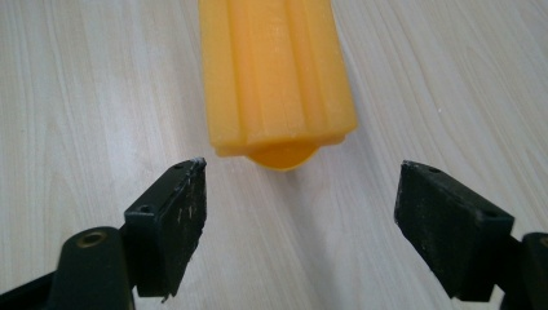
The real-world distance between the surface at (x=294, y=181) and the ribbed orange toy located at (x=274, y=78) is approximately 9.6 centimetres.
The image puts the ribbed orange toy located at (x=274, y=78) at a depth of 13.7 centimetres.
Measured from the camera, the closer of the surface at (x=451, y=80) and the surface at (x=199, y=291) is the surface at (x=199, y=291).
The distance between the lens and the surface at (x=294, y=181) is 21.3 centimetres.
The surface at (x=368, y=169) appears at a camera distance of 21.8 centimetres.
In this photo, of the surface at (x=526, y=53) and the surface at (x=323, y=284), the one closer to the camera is the surface at (x=323, y=284).
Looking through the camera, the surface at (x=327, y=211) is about 20.9 centimetres away.
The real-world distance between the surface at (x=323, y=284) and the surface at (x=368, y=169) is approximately 9.1 centimetres.
